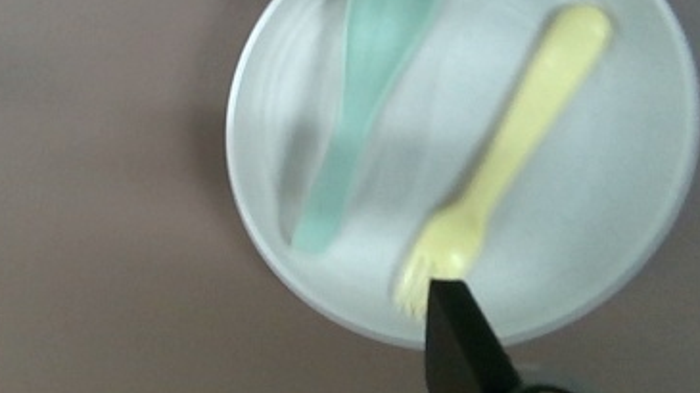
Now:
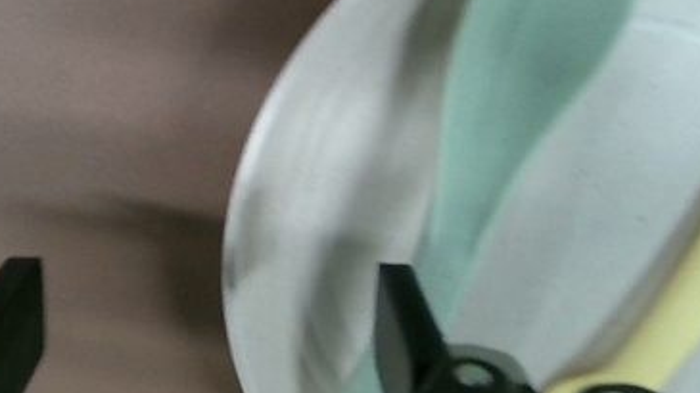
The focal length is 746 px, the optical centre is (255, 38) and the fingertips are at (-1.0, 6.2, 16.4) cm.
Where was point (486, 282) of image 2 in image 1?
[385, 154]
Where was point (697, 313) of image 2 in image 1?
[509, 165]
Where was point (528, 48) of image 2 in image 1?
[387, 16]
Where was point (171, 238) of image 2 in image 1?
[197, 122]
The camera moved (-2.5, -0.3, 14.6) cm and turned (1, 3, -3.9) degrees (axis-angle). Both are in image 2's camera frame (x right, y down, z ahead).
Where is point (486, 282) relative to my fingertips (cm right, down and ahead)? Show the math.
Match in image 1: (385, 154)
Lens distortion: small
Corrected for the turn = (385, 154) rotated by (-1, -3, 3.9) degrees = (337, 174)
Parallax in x = 337 − 486 = -149 px
Pixels from centre = 337 − 255 = 82 px
Depth = (focal length × move right − pixels from centre × move ahead) / parallax = (746 × (-2.5) − 82 × 14.6) / (-149) = (-1865 − 1197.2) / (-149) = -3062.2 / (-149) = 20.6 cm
Right of the camera = (x − centre x) × depth / focal length = (486 − 255) × 20.6 / 746 = 6.4 cm
Down from the camera = (y − centre y) × depth / focal length = (282 − 38) × 20.6 / 746 = 6.7 cm
From the fingertips = (right, down, depth) − fingertips = (6.4, 6.7, 20.6) − (-1.0, 6.2, 16.4) = (7.4, 0.5, 4.2) cm
Would closing now pinch that exact spot? no
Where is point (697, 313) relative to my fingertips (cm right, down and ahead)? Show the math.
Match in image 1: (509, 165)
Lens distortion: small
Corrected for the turn = (509, 165) rotated by (-1, -3, 3.9) degrees = (457, 192)
Parallax in x = 457 − 697 = -240 px
Pixels from centre = 457 − 255 = 202 px
Depth = (focal length × move right − pixels from centre × move ahead) / parallax = (746 × (-2.5) − 202 × 14.6) / (-240) = (-1865 − 2949.2) / (-240) = -4814.2 / (-240) = 20.1 cm
Right of the camera ≈ 12.1 cm
Down from the camera ≈ 7.5 cm
From the fingertips = (right, down, depth) − fingertips = (12.1, 7.5, 20.1) − (-1.0, 6.2, 16.4) = (13.1, 1.3, 3.7) cm
Would closing now pinch that exact spot? no
